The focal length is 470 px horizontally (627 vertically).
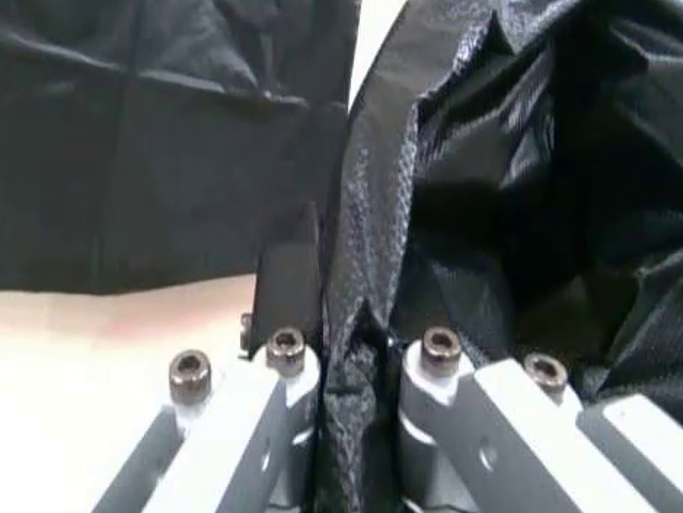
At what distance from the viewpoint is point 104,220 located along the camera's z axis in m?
0.314

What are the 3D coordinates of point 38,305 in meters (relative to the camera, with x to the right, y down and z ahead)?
(-0.234, 0.029, 0.346)

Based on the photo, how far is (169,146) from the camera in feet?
1.077

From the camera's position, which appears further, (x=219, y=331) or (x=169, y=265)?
(x=219, y=331)

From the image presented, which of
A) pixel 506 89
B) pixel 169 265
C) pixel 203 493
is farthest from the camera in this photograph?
pixel 169 265

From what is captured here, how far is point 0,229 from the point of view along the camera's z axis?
285 mm

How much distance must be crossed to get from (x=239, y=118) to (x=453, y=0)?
0.256m

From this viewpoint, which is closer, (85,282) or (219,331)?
(85,282)

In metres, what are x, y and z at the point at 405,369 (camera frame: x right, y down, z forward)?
(0.012, 0.016, 0.091)

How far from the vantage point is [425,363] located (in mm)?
90

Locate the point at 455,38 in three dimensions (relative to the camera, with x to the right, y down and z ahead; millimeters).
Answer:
(29, -42, 123)

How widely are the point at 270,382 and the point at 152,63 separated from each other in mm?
278

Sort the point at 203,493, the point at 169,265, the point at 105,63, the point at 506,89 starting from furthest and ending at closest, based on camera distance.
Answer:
1. the point at 169,265
2. the point at 105,63
3. the point at 506,89
4. the point at 203,493

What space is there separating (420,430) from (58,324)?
359 millimetres

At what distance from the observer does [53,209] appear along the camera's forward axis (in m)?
0.296

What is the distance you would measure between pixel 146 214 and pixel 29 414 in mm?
167

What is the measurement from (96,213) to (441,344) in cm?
28.9

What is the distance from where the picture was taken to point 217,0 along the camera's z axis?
1.068 ft

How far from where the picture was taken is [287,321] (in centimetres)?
10.1

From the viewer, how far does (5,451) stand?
360 mm

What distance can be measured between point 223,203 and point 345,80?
144 mm

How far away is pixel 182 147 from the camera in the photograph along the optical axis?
1.099 ft

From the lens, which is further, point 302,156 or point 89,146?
point 302,156
